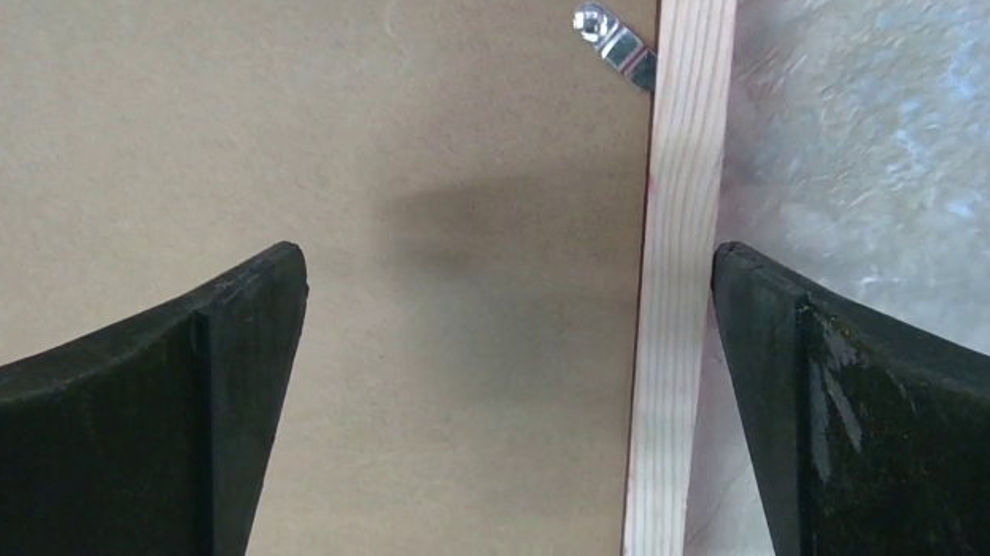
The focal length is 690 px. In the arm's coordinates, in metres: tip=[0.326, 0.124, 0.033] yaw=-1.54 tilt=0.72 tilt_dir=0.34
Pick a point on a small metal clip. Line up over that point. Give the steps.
Small metal clip: at (599, 27)
Where the gripper would land: (526, 237)
Offset right in the picture ≈ 0.016 m
Offset up in the picture ≈ 0.048 m
Picture right, in the arm's axes = (cos(yaw), sin(yaw)) = (cos(-1.54), sin(-1.54)) = (0.031, -1.000)
Picture up, in the arm's axes = (-sin(yaw), cos(yaw)) = (1.000, 0.031)
Move = offset right × picture right + offset up × picture up = 0.016 × (0.031, -1.000) + 0.048 × (1.000, 0.031) = (0.048, -0.015) m
Target = tip + move = (0.326, 0.124) + (0.048, -0.015) = (0.374, 0.109) m
Distance to move = √(0.048² + (-0.015)²) = 0.050 m
Lined up to begin with (within 0.02 m)? 0.050 ≥ 0.02, so no
